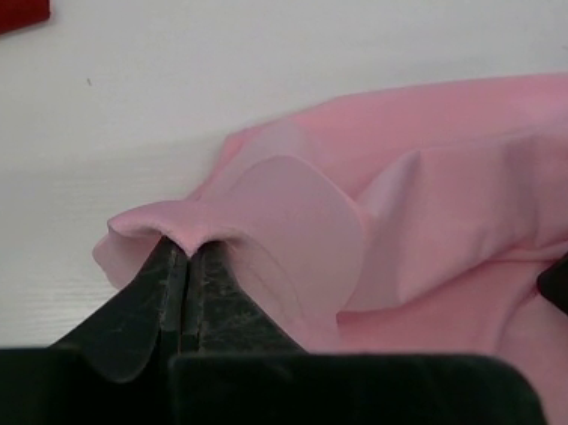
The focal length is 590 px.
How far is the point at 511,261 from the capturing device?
0.39 metres

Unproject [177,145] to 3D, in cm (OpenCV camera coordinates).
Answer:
(-7.7, -4.8, 41.8)

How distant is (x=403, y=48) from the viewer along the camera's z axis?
447 millimetres

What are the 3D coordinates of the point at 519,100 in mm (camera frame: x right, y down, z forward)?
(167, -81, 437)

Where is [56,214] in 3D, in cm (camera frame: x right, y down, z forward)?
(-16.0, 0.2, 40.0)

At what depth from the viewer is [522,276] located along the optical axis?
38.6 cm

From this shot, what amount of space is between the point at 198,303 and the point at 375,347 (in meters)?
0.30

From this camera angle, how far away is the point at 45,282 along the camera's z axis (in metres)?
0.39

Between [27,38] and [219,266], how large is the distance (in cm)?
39.0

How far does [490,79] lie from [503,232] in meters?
0.13

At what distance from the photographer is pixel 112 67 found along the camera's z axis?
0.43 metres

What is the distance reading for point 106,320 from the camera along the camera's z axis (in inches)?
3.52

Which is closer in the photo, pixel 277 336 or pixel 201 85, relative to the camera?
pixel 277 336

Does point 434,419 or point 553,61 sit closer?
point 434,419

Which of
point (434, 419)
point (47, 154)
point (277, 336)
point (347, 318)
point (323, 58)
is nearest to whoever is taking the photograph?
point (434, 419)

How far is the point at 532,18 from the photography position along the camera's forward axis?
46.0 centimetres

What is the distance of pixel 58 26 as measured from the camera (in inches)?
17.10

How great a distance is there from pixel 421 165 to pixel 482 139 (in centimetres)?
5.3

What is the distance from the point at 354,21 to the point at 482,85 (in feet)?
0.34

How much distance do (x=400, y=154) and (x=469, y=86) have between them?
87 mm

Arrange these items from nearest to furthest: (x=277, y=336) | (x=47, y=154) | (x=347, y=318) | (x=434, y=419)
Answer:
(x=434, y=419)
(x=277, y=336)
(x=347, y=318)
(x=47, y=154)

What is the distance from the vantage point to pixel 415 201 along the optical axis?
0.37 m

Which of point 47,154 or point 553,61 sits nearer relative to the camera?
point 47,154
